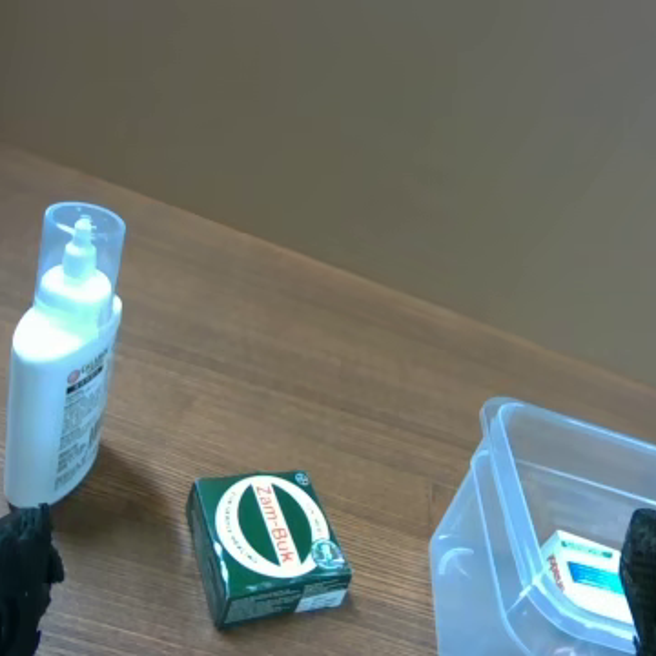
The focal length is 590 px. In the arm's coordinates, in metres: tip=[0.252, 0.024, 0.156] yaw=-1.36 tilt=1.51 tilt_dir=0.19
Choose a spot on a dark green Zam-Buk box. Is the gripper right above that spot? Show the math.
Dark green Zam-Buk box: pixel (274, 567)
Spot straight below the gripper: below the image
Error right in the image ≈ 0.022 m
Error up in the image ≈ 0.108 m
Image right, in the arm's axes = (cos(yaw), sin(yaw)) = (cos(-1.36), sin(-1.36)) = (0.209, -0.978)
Image up, in the arm's axes = (-sin(yaw), cos(yaw)) = (0.978, 0.209)
Move = error right * image right + error up * image up = 0.022 * (0.209, -0.978) + 0.108 * (0.978, 0.209) = (0.110, 0.001) m
New position = tip + move = (0.252, 0.024) + (0.110, 0.001) = (0.362, 0.025) m
Distance to move = sqrt(0.110^2 + 0.001^2) = 0.110 m
Lined up (within 0.02 m)? 0.110 >= 0.02, so no
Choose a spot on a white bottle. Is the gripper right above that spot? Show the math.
White bottle: pixel (68, 328)
Spot straight below the gripper: below the image
Error right in the image ≈ -0.087 m
Error up in the image ≈ 0.134 m
Image right, in the arm's axes = (cos(yaw), sin(yaw)) = (cos(-1.36), sin(-1.36)) = (0.209, -0.978)
Image up, in the arm's axes = (-sin(yaw), cos(yaw)) = (0.978, 0.209)
Move = error right * image right + error up * image up = -0.087 * (0.209, -0.978) + 0.134 * (0.978, 0.209) = (0.113, 0.113) m
New position = tip + move = (0.252, 0.024) + (0.113, 0.113) = (0.365, 0.137) m
Distance to move = sqrt(0.113^2 + 0.113^2) = 0.160 m
Lined up (within 0.02 m)? 0.160 >= 0.02, so no
